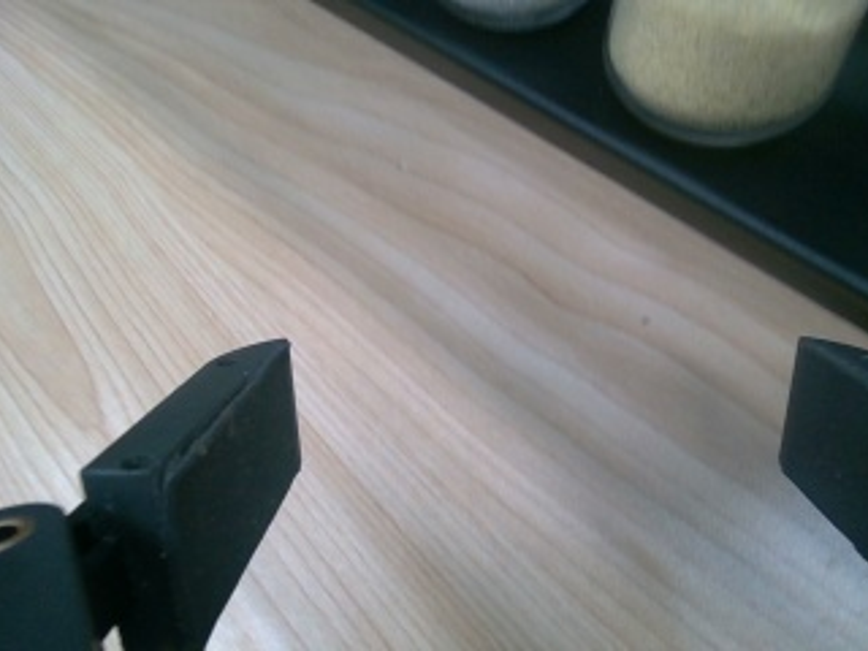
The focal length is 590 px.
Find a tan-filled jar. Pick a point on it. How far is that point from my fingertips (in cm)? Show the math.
Where the fingertips would meet: at (528, 360), depth: about 11.2 cm
Tan-filled jar: at (725, 66), depth: about 14.2 cm
Ahead = object depth - fingertip depth = 14.2 - 11.2 = 3.0 cm
Right of the fingertips: about 5.0 cm
Down from the fingertips: about -6.9 cm
Distance = sqrt(ahead^2 + right^2 + down^2) = sqrt(3.0^2 + 5.0^2 + (-6.9)^2) = 9.0 cm
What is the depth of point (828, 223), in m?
0.154
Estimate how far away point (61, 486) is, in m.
0.134
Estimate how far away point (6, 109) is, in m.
0.204
